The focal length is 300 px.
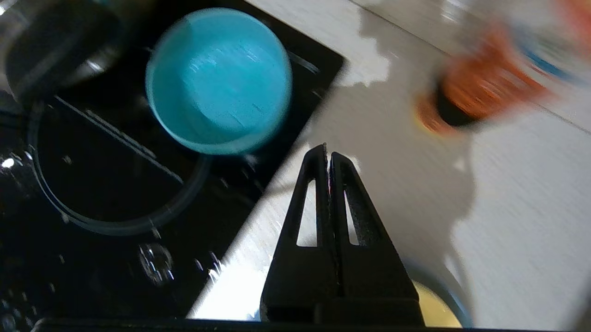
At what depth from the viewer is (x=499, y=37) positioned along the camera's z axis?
17.5cm

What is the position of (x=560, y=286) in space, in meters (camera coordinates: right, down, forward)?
(0.225, 0.098, 0.250)

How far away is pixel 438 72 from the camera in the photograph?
0.26 metres

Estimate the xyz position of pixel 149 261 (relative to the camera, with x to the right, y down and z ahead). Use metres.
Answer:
(-0.133, 0.083, 0.273)

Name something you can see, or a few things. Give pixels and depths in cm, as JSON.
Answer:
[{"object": "teal-blue bowl", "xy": [219, 80], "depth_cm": 26.5}, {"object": "black cooktop", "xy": [93, 185], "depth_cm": 28.2}]

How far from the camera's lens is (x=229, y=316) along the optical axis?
267 millimetres

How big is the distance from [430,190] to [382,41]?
0.456 feet

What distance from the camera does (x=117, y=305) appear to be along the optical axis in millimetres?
271

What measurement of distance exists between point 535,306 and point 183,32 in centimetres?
37.2

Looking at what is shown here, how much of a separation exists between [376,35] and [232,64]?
0.13 metres

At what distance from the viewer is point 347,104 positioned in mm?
267

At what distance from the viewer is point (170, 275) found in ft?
0.89

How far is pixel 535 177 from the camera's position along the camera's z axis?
0.25m

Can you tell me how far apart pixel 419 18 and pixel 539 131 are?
143 mm

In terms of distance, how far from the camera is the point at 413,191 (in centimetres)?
25.9
